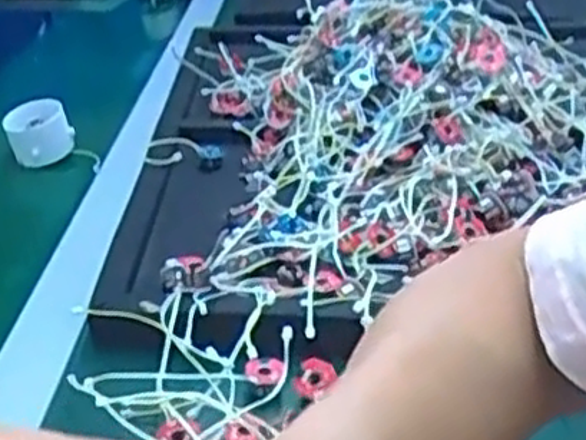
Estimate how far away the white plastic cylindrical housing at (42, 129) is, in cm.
76.3
